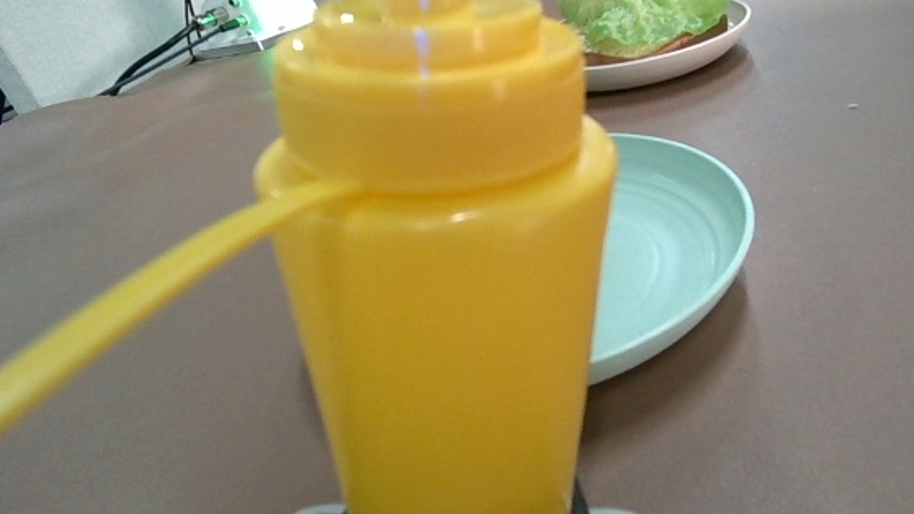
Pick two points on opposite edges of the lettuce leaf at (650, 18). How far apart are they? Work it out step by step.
Real size ≈ 13.5 cm
Edge pixels: (565, 16), (719, 21)
Apparent size = √((719 - 565)² + (21 - 16)²) = 154 px
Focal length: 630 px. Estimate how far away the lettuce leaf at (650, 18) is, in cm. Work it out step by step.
Depth = focal length · real size / apparent size = 630 · 13.5 / 154 = 55.2 cm
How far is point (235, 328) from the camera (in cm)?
31.5
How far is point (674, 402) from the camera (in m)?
0.212
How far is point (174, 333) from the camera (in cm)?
32.3
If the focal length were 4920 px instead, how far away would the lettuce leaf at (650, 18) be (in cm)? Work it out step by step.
Depth = focal length · real size / apparent size = 4920 · 13.5 / 154 = 431.3 cm
